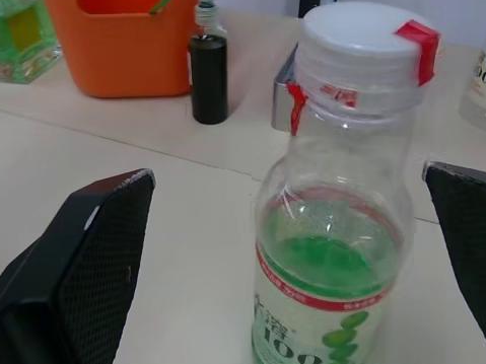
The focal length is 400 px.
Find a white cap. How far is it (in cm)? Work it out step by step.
Position in the image: (356, 68)
Edge pixels: (297, 49), (417, 67)
Span in the image = √((417 − 297)² + (67 − 49)²) = 121 px
True span ≈ 3.1 cm
Depth = focal length × true span / span in the image = 400 × 3.1 / 121 = 10.2 cm
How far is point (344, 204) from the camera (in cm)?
12.7
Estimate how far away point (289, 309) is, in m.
0.156
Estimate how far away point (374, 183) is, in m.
0.118
